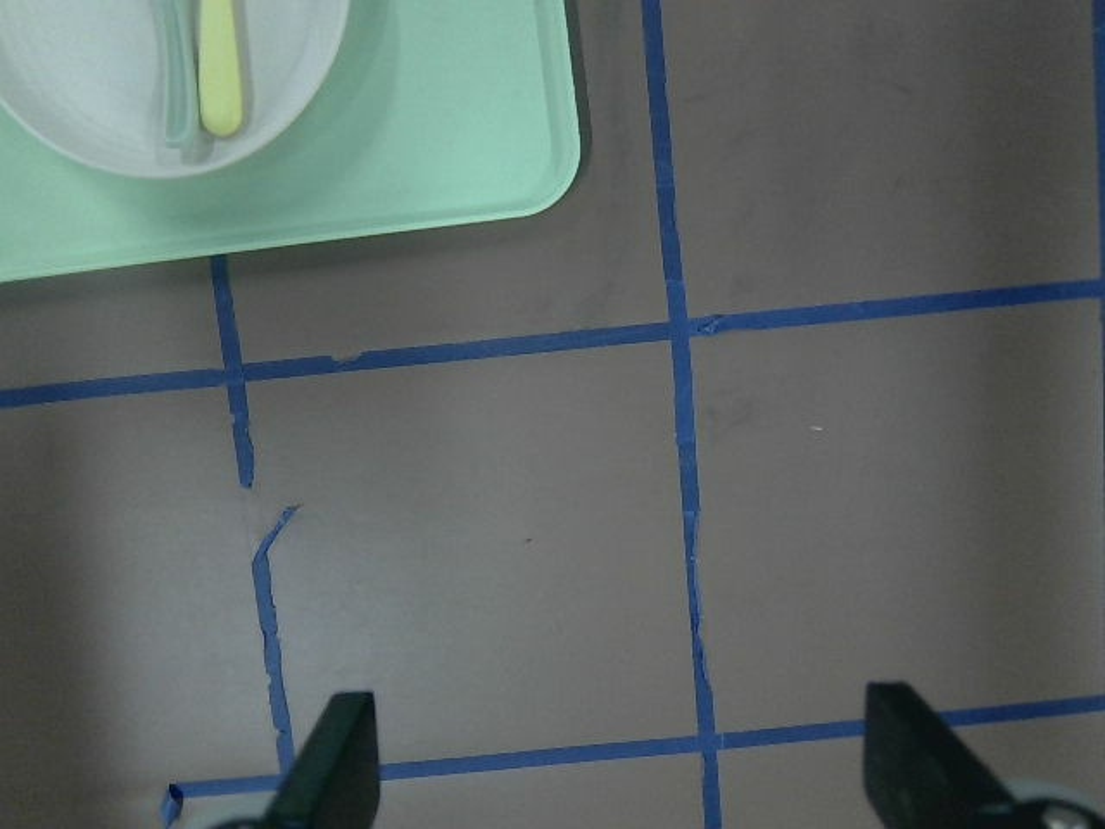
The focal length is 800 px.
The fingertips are 11.3 inches off the table.
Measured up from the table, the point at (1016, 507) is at 0.0 inches.
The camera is 17.2 inches above the table.
